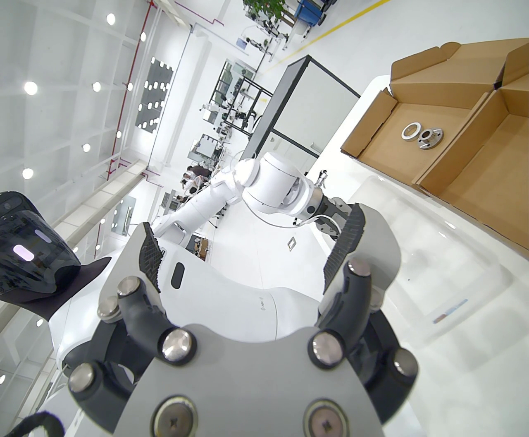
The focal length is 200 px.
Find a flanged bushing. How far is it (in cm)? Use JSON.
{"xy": [430, 137], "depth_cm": 42.7}
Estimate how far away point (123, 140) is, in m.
5.37
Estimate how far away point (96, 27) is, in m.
3.22
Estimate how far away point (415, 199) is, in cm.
42.9
